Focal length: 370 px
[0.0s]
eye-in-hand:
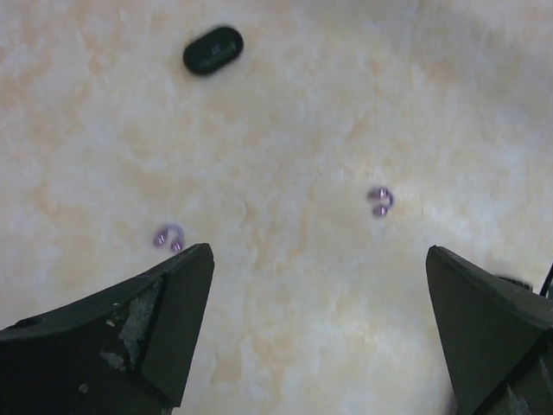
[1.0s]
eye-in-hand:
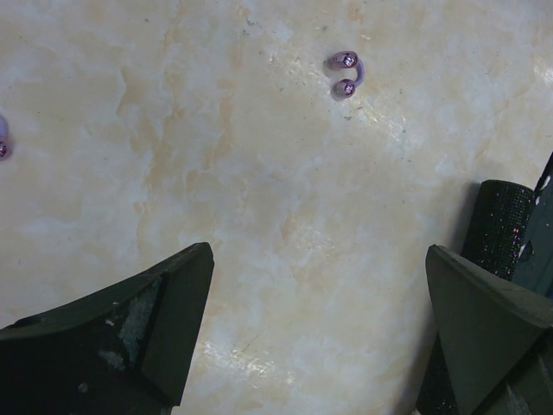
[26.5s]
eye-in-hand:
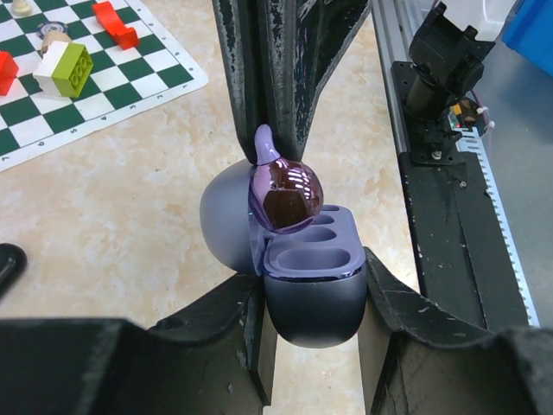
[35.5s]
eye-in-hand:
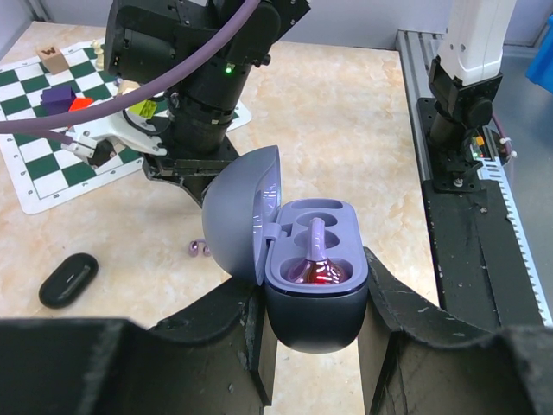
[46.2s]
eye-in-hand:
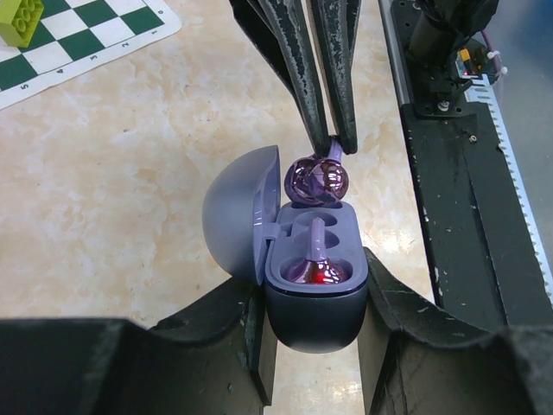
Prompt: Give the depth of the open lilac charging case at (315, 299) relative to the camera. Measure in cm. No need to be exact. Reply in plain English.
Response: About 9cm.

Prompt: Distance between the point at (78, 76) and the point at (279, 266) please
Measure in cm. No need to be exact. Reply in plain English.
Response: Roughly 42cm.

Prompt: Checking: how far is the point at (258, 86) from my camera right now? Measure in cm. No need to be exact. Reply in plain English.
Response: I'd say 44cm.

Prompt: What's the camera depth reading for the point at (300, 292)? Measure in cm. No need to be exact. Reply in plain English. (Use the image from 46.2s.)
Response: About 9cm from the camera.

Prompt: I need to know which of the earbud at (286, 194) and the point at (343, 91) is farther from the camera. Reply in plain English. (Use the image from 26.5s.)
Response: I'd go with the point at (343, 91).

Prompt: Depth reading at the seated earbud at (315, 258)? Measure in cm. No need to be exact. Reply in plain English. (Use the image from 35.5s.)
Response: I'd say 9cm.

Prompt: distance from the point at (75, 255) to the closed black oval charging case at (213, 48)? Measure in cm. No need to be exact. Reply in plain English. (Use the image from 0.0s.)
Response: roughly 25cm

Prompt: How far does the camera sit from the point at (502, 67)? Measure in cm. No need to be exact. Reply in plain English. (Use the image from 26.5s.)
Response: It's about 60cm away.

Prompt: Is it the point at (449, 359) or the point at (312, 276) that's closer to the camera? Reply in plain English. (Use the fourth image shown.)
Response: The point at (449, 359).

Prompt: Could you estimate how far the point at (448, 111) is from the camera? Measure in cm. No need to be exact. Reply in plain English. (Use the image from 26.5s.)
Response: Roughly 50cm.

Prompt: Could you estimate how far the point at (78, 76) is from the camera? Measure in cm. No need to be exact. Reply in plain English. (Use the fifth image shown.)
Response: The camera is 42cm from the point at (78, 76).

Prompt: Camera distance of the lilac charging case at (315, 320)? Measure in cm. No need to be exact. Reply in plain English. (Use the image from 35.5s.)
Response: About 9cm.

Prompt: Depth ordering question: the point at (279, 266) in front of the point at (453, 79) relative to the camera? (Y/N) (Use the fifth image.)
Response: Y

